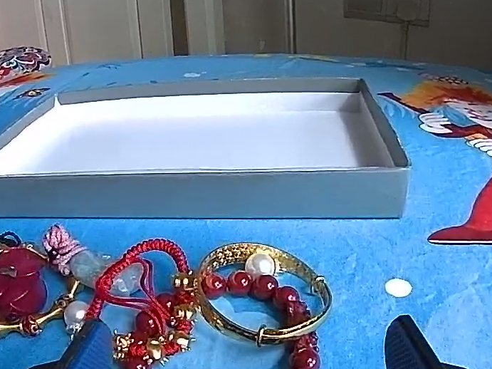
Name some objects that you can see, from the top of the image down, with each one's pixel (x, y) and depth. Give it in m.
1. gold bangle: [222, 256], 0.201 m
2. red braided cord bracelet: [164, 322], 0.175 m

